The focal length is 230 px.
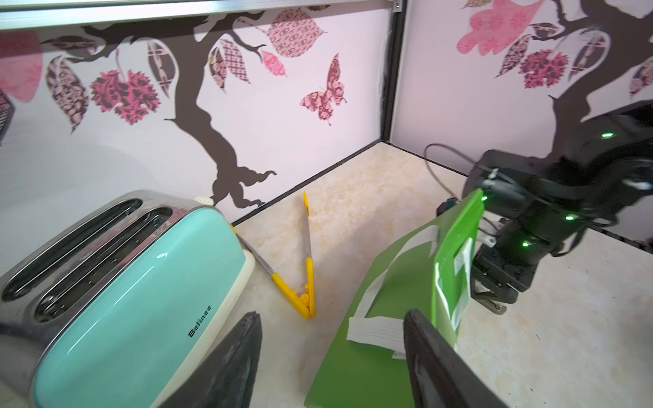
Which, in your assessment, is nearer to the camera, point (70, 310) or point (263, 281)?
point (70, 310)

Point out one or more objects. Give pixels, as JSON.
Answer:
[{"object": "bag", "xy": [367, 374]}]

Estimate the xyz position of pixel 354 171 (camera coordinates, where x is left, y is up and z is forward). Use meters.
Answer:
(-0.084, 0.078, 0.741)

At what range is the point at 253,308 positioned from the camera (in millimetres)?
419

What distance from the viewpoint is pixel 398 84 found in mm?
843

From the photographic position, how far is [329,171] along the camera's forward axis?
759 millimetres

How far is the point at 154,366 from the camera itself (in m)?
0.293

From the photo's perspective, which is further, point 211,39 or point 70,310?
point 211,39

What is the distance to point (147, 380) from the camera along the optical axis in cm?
28.6

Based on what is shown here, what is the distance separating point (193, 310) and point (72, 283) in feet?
0.451

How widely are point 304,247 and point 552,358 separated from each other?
447mm

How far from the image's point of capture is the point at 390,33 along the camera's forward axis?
0.771m

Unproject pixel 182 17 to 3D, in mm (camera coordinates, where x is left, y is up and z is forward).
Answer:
(245, 282, 383)

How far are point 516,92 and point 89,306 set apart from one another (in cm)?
90.1

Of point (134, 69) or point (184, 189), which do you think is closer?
point (134, 69)

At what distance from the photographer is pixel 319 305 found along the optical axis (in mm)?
418

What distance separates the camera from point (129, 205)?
33.5cm

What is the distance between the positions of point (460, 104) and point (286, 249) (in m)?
0.665
